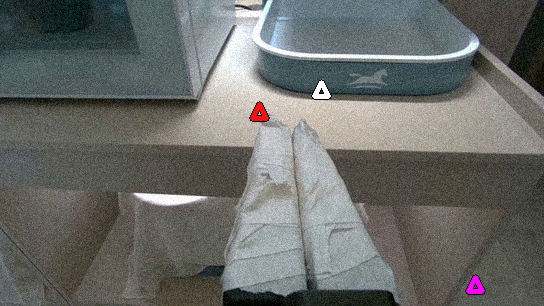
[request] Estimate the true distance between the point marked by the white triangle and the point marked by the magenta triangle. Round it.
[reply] Roughly 118 cm.
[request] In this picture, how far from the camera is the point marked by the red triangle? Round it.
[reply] Roughly 45 cm.
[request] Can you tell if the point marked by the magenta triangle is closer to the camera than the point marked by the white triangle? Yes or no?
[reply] no
